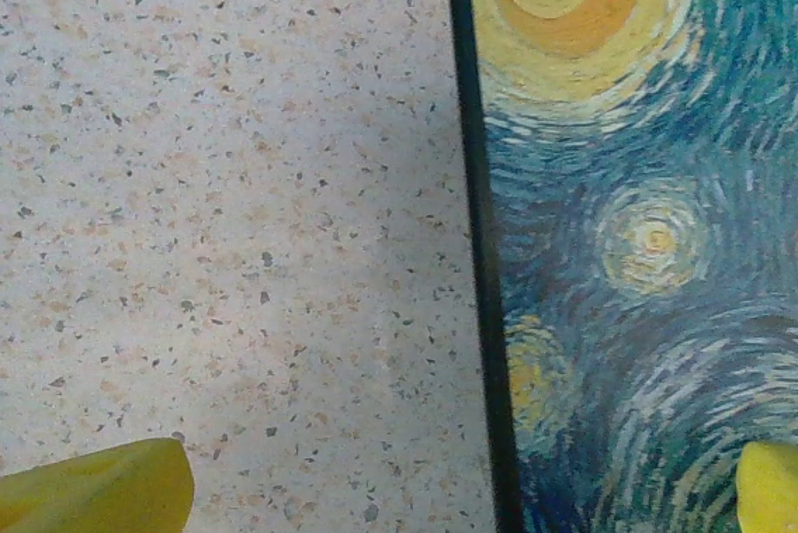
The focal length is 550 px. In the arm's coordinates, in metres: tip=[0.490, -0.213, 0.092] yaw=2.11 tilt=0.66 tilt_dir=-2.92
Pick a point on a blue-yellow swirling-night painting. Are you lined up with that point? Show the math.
Blue-yellow swirling-night painting: pixel (691, 90)
Going straight down, the gripper lands at: (397, 420)
Offset right in the picture ≈ 0.044 m
Offset up in the picture ≈ 0.070 m
Picture right, in the arm's axes = (cos(yaw), sin(yaw)) = (cos(2.11), sin(2.11)) = (-0.513, 0.858)
Picture up, in the arm's axes = (-sin(yaw), cos(yaw)) = (-0.858, -0.513)
Move = offset right · picture right + offset up · picture up = 0.044 · (-0.513, 0.858) + 0.070 · (-0.858, -0.513) = (-0.083, 0.002) m
New position = tip + move = (0.490, -0.213) + (-0.083, 0.002) = (0.407, -0.211) m
Distance to move = √((-0.083)² + 0.002²) = 0.083 m
Lined up (within 0.02 m)? 0.083 ≥ 0.02, so no
